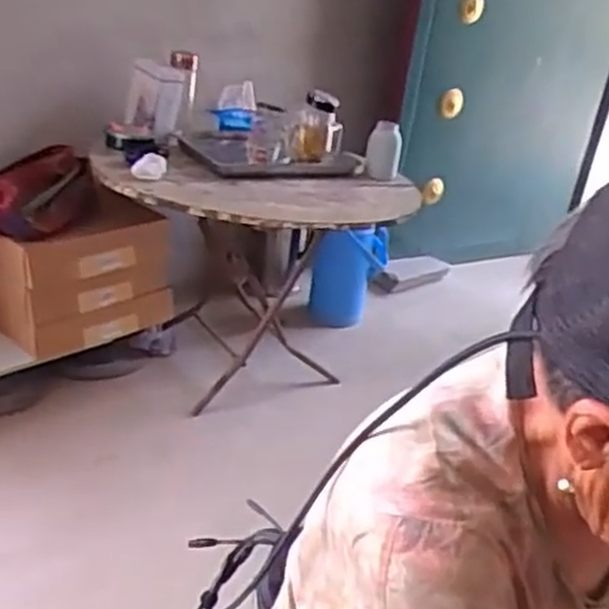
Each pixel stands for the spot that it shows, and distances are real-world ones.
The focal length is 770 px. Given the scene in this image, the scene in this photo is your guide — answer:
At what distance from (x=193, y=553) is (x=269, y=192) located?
2.494 feet

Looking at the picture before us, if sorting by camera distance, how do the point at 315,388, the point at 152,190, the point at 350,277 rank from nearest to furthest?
1. the point at 152,190
2. the point at 315,388
3. the point at 350,277

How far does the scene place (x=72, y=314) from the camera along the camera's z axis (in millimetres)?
1667

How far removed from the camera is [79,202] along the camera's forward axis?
1691 mm

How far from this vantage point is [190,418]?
1.685 m

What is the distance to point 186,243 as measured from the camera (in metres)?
2.269

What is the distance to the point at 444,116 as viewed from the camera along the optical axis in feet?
7.770

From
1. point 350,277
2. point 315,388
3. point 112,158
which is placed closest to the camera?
point 112,158

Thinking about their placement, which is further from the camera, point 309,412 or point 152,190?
point 309,412

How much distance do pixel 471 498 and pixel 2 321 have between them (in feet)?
4.677

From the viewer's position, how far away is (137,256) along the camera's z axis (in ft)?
5.619

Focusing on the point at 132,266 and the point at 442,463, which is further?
the point at 132,266

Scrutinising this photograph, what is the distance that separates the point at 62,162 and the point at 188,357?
21.34 inches

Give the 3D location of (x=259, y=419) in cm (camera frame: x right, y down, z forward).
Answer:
(-10.0, 25.6, 169.5)

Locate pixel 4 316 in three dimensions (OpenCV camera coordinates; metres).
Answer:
(-0.645, 0.026, 1.660)

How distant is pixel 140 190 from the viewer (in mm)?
1520

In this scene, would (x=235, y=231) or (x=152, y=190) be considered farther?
(x=235, y=231)

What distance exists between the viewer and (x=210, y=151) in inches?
72.92

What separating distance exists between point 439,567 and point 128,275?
4.519ft

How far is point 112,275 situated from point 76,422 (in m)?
0.332

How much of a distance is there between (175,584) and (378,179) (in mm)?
1029

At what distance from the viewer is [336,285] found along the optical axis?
82.34 inches

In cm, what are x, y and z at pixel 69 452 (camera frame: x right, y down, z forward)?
(-49.0, 30.9, 160.0)
